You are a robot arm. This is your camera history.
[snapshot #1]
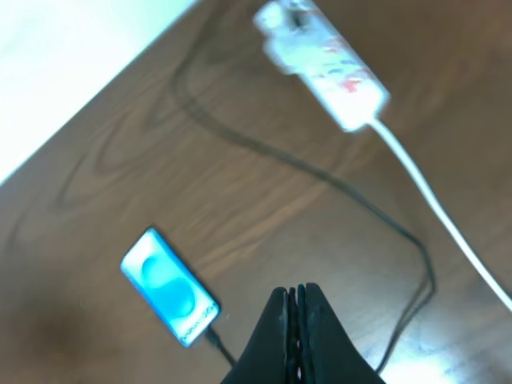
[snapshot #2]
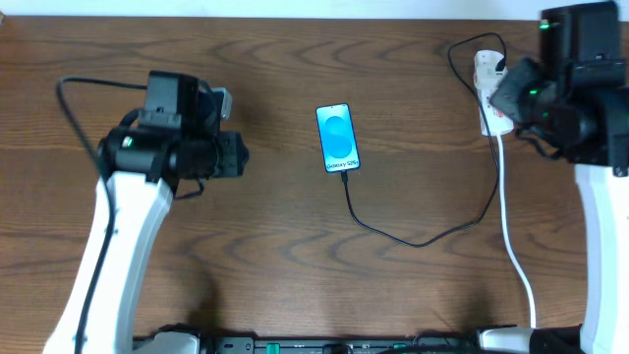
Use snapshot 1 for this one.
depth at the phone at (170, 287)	47.8cm
